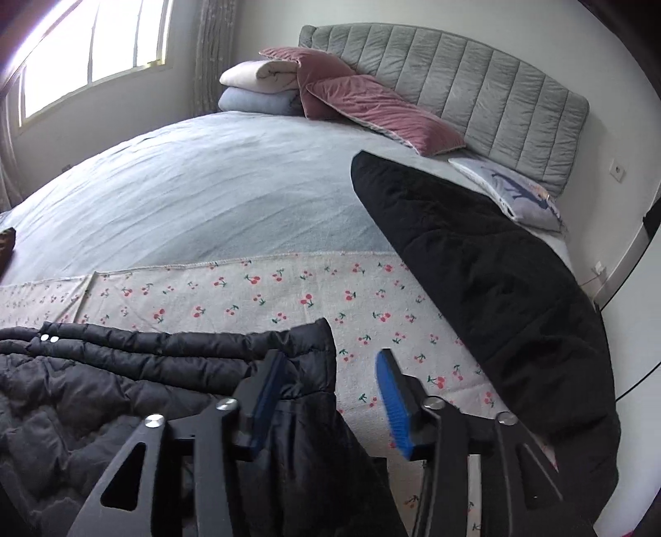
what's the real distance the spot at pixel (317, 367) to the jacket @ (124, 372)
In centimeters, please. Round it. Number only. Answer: 17
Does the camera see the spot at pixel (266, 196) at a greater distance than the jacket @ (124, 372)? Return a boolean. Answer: True
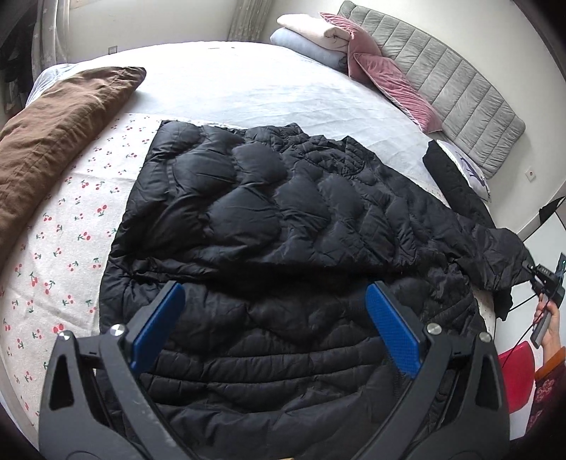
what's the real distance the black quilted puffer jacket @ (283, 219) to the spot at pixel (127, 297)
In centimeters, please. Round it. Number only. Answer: 16
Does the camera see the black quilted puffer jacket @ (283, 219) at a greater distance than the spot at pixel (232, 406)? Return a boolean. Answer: True
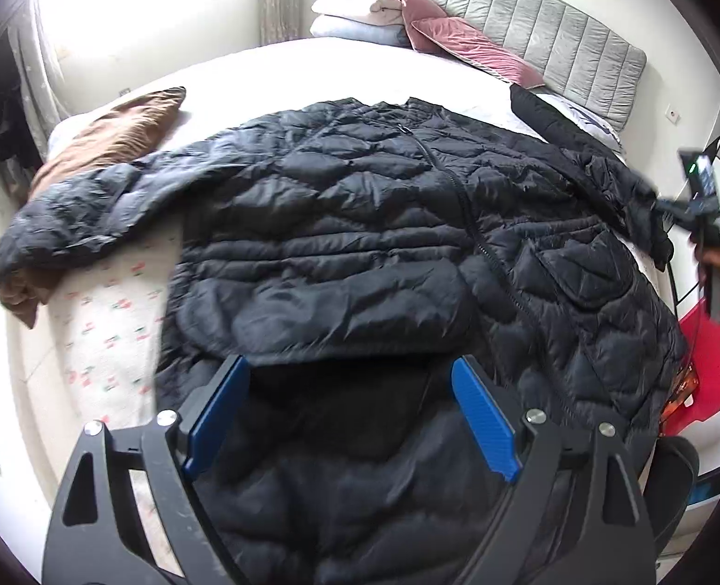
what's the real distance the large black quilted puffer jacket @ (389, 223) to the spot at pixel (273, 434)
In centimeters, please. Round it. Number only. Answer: 19
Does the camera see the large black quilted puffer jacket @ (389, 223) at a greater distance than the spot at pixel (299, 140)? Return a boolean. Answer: False
